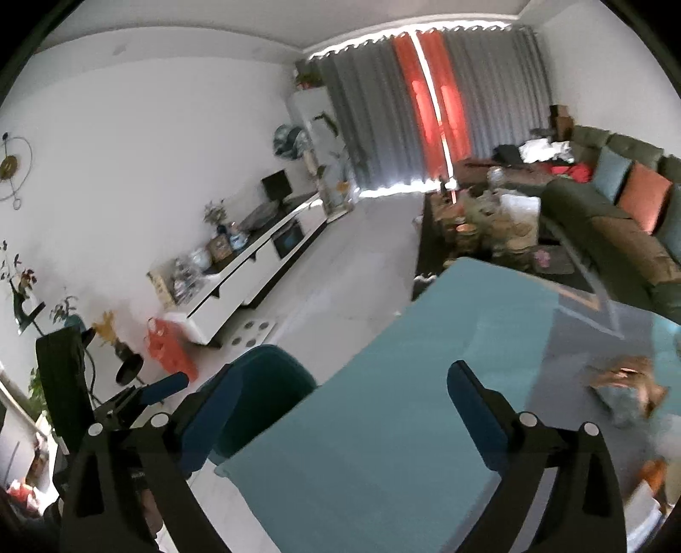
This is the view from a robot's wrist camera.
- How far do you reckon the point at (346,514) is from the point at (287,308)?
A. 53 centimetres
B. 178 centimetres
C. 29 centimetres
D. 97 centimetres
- B. 178 centimetres
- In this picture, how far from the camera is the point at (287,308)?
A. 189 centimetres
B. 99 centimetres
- A. 189 centimetres
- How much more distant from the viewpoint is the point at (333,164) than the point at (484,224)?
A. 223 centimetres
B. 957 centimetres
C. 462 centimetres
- A. 223 centimetres
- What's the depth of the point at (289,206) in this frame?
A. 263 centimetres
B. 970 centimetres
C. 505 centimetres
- A. 263 centimetres
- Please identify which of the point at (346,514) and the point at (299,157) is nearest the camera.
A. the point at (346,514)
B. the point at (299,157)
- A. the point at (346,514)
